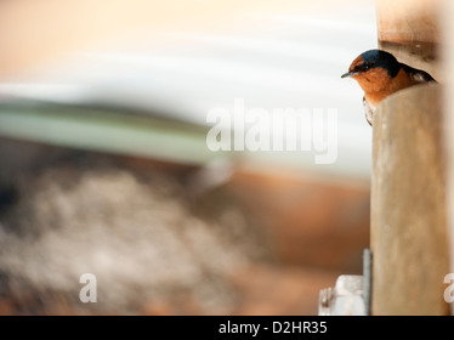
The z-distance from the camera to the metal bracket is 377 millimeters.
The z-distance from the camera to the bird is 514 millimeters.
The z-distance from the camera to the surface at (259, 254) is 680 millimeters.
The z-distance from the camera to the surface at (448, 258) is 345 millimeters.
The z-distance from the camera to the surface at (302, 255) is 674 millimeters.
